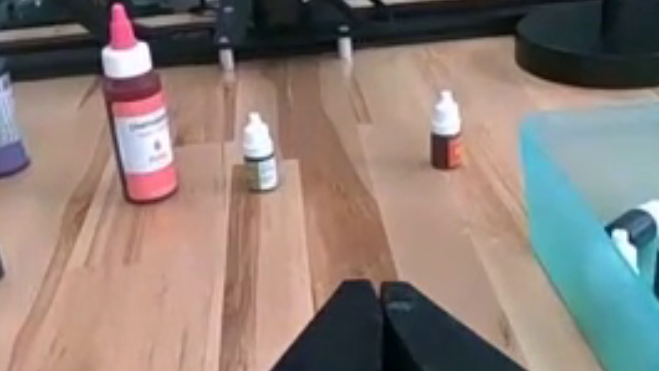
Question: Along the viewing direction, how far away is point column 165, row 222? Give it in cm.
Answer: I'd say 48.0 cm.

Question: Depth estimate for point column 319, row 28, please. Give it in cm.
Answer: It's roughly 74.2 cm from the lens.

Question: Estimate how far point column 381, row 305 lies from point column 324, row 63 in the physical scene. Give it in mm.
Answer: Roughly 639 mm in a straight line.

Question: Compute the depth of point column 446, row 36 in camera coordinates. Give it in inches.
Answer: The camera is 29.9 in from point column 446, row 36.

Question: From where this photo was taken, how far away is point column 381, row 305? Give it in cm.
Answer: I'd estimate 9.5 cm.

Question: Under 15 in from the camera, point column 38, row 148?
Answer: No

